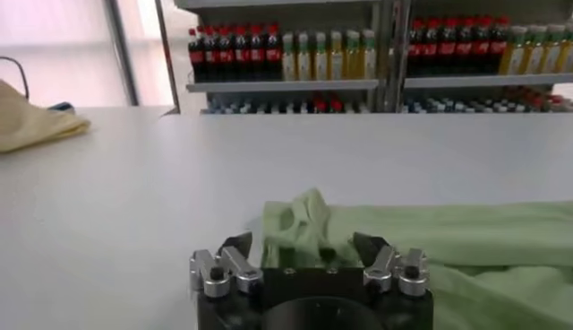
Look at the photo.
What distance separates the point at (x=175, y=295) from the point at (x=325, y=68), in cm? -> About 122.2 cm
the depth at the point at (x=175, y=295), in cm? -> About 21.7 cm
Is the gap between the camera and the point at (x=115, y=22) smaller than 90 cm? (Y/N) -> N
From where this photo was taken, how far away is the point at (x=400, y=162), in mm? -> About 400 mm
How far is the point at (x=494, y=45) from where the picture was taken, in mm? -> About 1213 mm
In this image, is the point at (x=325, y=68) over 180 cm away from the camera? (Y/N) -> N
